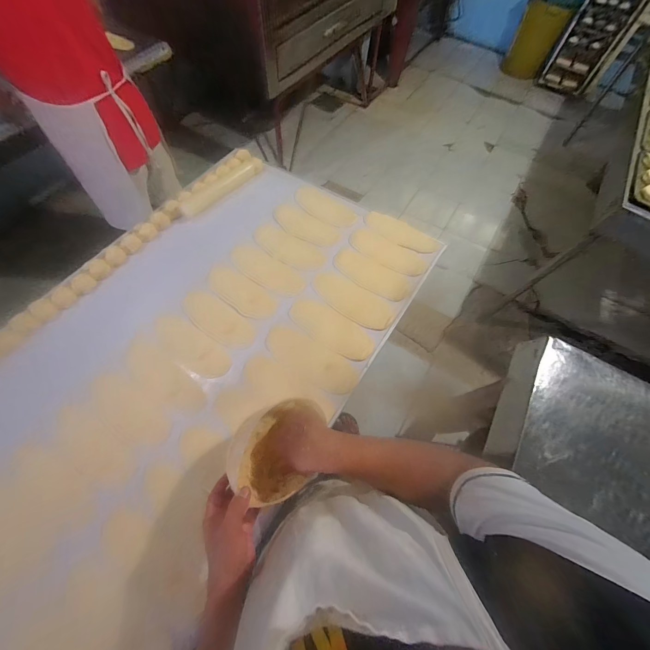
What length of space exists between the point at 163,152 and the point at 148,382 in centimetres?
105.0

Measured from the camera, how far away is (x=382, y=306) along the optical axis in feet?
2.42

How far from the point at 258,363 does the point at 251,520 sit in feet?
1.04

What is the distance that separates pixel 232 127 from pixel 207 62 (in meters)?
0.38

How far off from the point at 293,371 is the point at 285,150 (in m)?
1.84

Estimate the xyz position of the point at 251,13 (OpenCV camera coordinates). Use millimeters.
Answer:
(-443, -1887, 1743)

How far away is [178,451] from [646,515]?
3.127 feet

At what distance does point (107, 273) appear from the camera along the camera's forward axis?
2.560 feet

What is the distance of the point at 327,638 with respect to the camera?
23.6 cm

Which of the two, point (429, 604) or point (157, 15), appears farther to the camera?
point (157, 15)

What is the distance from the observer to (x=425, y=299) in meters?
1.74

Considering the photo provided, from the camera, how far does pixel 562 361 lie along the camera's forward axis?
2.240 ft

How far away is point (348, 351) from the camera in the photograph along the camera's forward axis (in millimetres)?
699

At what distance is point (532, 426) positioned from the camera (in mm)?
626

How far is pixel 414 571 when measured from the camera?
0.24m

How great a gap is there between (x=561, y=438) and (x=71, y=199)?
2.41 m

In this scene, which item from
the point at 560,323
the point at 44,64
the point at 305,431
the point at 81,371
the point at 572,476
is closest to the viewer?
the point at 305,431

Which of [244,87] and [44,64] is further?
[244,87]

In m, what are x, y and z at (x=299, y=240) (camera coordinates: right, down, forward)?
(-0.072, -0.241, 0.818)

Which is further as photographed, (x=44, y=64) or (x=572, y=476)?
(x=44, y=64)

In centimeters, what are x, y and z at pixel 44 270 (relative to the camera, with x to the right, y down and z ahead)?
(-174.6, -33.8, 179.1)

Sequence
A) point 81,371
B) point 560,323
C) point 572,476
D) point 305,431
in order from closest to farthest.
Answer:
point 305,431 < point 572,476 < point 81,371 < point 560,323

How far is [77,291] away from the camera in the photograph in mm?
737
